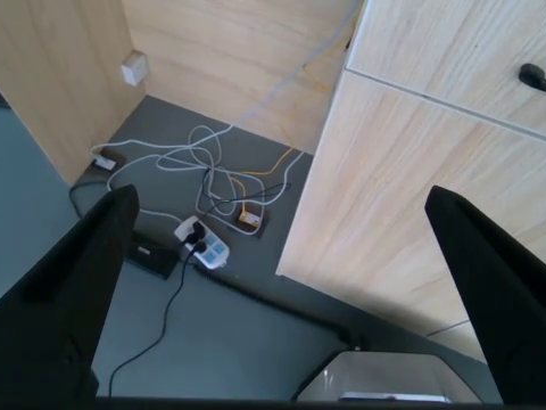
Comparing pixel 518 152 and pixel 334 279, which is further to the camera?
pixel 334 279

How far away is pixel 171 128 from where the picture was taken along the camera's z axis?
1201mm

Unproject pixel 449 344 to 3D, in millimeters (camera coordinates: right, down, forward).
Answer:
(438, 347, 951)

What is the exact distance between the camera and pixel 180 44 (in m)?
1.04

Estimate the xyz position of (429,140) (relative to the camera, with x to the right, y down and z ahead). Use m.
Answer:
(0.190, -0.078, 0.469)

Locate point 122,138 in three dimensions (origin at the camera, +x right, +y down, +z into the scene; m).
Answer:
(-0.472, -0.208, 1.164)

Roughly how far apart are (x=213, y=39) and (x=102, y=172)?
0.50 m

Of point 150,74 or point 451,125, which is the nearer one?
point 451,125

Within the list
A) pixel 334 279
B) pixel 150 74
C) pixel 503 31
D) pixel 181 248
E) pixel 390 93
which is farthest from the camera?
pixel 150 74

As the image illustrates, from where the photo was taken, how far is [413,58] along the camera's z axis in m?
0.39

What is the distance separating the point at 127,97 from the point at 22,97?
37.1 centimetres

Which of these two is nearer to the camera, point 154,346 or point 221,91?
point 154,346

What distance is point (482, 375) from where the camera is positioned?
96.9cm

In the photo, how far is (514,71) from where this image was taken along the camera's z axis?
36.8 cm

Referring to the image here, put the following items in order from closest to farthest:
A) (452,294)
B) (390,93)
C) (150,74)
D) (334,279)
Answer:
(390,93)
(452,294)
(334,279)
(150,74)

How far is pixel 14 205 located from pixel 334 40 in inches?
38.00

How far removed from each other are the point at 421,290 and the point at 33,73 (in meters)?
0.96

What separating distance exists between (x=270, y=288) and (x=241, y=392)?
0.26m

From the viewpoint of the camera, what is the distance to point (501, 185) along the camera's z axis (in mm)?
485

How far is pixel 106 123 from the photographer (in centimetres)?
111.8

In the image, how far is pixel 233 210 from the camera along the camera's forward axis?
1.10 m

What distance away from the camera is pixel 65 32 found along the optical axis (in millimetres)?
869

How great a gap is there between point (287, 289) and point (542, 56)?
78.4 centimetres
